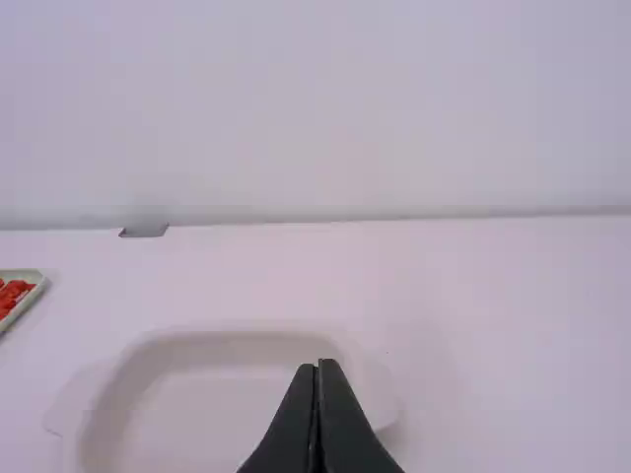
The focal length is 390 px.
Viewed through the wrist-mounted camera, the white dish at <187, 404> is displaced vertically from the gripper's boresight by 18.2 cm down.
From the hand's current position, the white dish at <187, 404> is to the left.
